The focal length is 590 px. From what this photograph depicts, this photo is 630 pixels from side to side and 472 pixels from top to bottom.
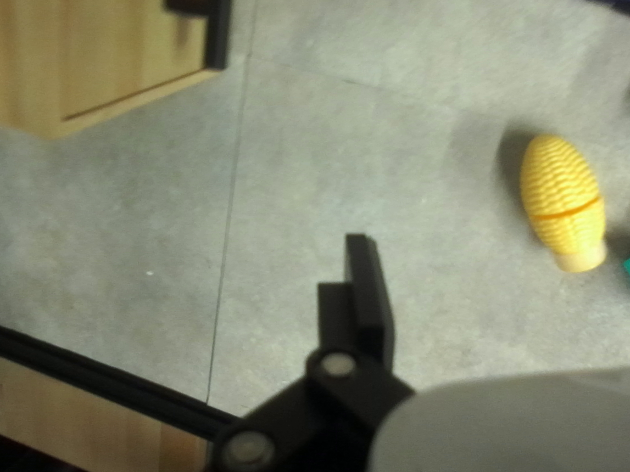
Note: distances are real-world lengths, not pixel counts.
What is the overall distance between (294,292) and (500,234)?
0.149 metres

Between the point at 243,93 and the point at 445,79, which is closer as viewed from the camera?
the point at 445,79

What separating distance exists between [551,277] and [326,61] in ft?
0.618

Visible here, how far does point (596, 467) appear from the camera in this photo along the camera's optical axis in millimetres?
69

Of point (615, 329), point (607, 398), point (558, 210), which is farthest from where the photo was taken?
point (615, 329)

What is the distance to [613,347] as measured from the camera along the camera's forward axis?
367 millimetres

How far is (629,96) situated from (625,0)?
0.171 ft

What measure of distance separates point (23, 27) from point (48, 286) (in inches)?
13.36

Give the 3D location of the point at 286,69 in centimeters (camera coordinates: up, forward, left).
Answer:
(10.1, 36.0, 1.7)

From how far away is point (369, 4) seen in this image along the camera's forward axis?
330mm

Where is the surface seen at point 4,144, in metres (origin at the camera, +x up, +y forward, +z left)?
(0.071, 0.456, 0.240)

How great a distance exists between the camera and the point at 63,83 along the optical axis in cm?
22.9

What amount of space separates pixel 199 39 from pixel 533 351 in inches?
11.14

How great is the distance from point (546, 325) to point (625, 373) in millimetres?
312

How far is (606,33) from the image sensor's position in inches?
11.83

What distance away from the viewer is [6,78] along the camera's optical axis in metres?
0.227

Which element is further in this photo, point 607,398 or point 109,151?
point 109,151

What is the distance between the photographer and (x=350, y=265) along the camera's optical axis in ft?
0.431

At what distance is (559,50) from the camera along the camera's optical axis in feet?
1.017

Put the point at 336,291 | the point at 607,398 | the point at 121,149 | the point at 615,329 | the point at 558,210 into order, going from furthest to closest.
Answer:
the point at 121,149, the point at 615,329, the point at 558,210, the point at 336,291, the point at 607,398

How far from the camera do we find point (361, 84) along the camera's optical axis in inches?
13.77

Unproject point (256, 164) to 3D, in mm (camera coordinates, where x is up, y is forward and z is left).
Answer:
(47, 392, 39)

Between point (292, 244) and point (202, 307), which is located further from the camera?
point (202, 307)
